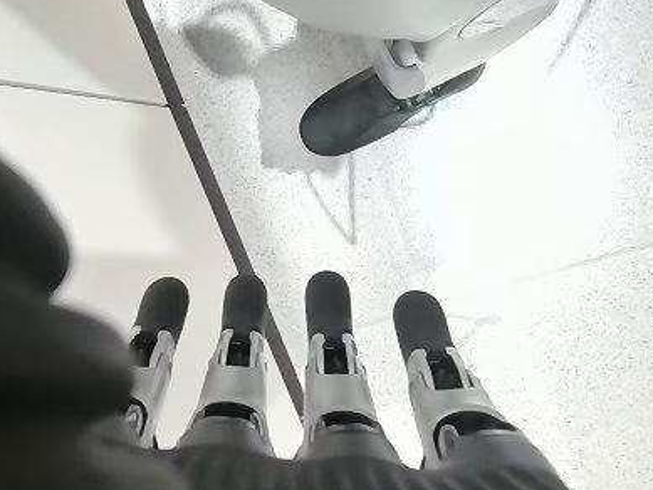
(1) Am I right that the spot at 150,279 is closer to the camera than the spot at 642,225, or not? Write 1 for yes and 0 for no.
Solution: 1
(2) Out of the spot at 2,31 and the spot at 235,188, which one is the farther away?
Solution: The spot at 235,188
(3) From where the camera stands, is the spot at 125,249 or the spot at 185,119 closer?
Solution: The spot at 125,249
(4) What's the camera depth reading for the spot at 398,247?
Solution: About 57.9 cm
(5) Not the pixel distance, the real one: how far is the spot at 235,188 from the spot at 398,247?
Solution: About 19.7 cm
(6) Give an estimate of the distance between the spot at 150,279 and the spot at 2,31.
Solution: About 18.1 cm
